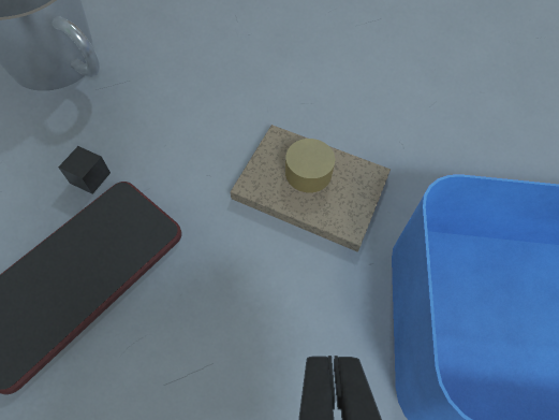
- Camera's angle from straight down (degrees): 29
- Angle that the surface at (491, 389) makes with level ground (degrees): 0
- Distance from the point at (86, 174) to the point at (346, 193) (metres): 0.196
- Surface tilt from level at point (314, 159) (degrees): 0
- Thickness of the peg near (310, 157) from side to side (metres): 0.037
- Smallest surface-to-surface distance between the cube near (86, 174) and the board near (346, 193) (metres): 0.101
